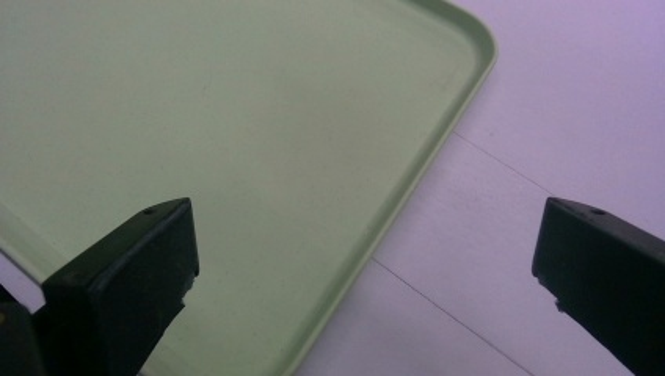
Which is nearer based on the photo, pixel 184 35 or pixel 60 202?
pixel 60 202

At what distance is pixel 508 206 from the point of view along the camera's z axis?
0.180 metres

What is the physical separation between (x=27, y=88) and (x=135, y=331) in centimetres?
19.6

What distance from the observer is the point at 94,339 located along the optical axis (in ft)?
0.180

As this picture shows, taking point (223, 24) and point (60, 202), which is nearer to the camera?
point (60, 202)

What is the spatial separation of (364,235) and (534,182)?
0.101 metres

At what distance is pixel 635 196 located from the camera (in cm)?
18.7

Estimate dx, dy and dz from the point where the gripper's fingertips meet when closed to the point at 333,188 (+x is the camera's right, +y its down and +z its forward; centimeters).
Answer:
(-0.8, -0.6, 6.5)

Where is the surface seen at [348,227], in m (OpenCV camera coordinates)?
(0.008, 0.020, 0.170)

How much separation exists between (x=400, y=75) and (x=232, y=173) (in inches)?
4.46

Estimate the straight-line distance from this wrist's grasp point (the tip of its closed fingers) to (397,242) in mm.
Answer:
64

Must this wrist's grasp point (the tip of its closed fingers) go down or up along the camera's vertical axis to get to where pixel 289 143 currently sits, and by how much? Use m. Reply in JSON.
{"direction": "up", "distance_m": 0.031}

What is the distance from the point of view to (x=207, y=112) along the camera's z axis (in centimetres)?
19.1

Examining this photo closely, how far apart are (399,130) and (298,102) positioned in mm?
59

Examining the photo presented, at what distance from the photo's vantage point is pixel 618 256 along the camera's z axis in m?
0.068

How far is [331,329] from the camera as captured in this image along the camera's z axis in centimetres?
15.0

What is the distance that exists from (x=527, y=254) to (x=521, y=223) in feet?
0.054

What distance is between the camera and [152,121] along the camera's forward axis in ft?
0.609

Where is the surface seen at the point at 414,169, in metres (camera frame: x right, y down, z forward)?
(0.044, -0.009, 0.181)

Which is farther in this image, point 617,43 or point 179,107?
point 617,43

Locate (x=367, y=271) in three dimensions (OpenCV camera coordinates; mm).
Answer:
(17, 40, 161)

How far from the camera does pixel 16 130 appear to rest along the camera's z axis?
0.175 meters

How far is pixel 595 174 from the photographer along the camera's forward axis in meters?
0.191

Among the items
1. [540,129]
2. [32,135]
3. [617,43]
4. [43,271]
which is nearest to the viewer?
[43,271]

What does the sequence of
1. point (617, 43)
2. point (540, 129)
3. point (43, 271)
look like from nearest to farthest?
point (43, 271), point (540, 129), point (617, 43)

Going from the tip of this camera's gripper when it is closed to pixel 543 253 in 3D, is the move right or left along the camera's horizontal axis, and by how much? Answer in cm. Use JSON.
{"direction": "right", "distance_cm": 4.6}

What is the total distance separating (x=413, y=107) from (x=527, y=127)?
2.72 inches
